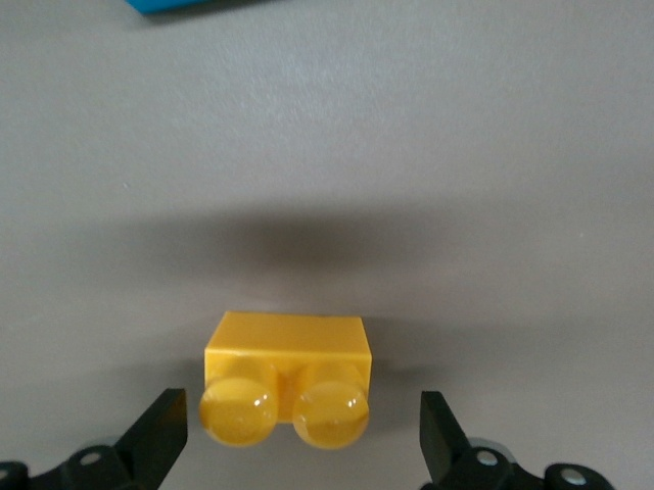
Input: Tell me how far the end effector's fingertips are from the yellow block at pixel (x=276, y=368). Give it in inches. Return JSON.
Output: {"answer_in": 0.9}
